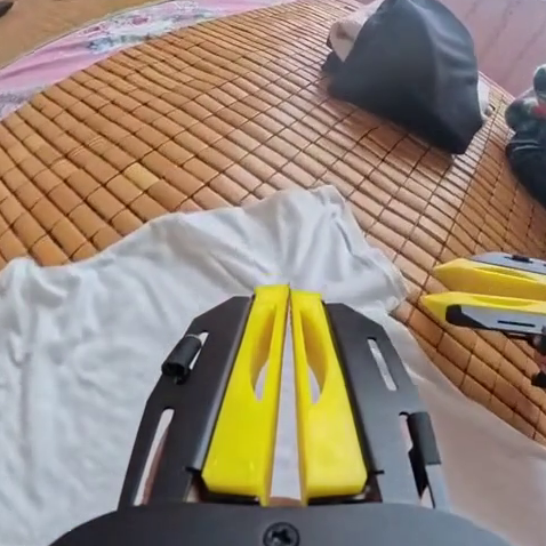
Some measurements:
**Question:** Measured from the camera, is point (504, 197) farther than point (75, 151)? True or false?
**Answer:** True

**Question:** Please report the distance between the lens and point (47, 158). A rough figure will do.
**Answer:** 0.32 metres

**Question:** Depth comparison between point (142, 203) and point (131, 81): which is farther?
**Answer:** Point (131, 81)

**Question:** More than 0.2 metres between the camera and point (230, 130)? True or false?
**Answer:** True

